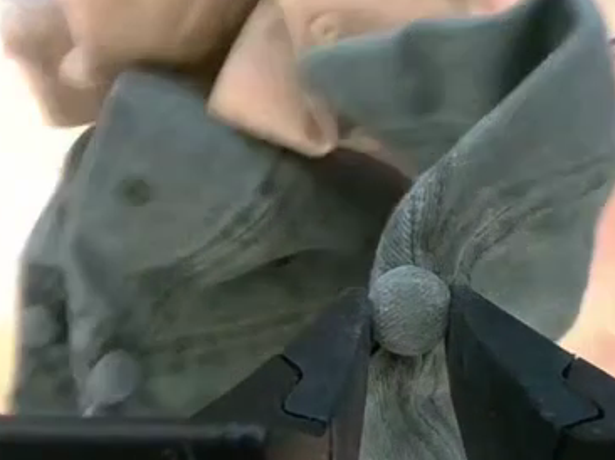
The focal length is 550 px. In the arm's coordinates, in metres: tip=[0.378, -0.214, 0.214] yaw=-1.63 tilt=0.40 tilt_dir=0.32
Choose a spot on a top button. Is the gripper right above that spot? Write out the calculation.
Top button: at (409, 311)
Spot straight below the gripper: (392, 313)
Gap right in the image ≈ 0.004 m
Gap up in the image ≈ 0.002 m
Image right, in the arm's axes = (cos(yaw), sin(yaw)) = (cos(-1.63), sin(-1.63)) = (-0.059, -0.998)
Image up, in the arm's axes = (-sin(yaw), cos(yaw)) = (0.998, -0.059)
Move = gap right × image right + gap up × image up = 0.004 × (-0.059, -0.998) + 0.002 × (0.998, -0.059) = (0.002, -0.004) m
Goal = tip + move = (0.378, -0.214) + (0.002, -0.004) = (0.380, -0.218) m
Distance to move = √(0.002² + (-0.004)²) = 0.004 m
Lined up (within 0.02 m)? 0.004 < 0.02, so yes
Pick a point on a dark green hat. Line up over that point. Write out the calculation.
Dark green hat: at (506, 163)
Spot straight below the gripper: (392, 313)
Gap right in the image ≈ 0.022 m
Gap up in the image ≈ 0.029 m
Image right, in the arm's axes = (cos(yaw), sin(yaw)) = (cos(-1.63), sin(-1.63)) = (-0.059, -0.998)
Image up, in the arm's axes = (-sin(yaw), cos(yaw)) = (0.998, -0.059)
Move = gap right × image right + gap up × image up = 0.022 × (-0.059, -0.998) + 0.029 × (0.998, -0.059) = (0.028, -0.024) m
Goal = tip + move = (0.378, -0.214) + (0.028, -0.024) = (0.406, -0.238) m
Distance to move = √(0.028² + (-0.024)²) = 0.037 m
Lined up already (within 0.02 m)? 0.037 ≥ 0.02, so no
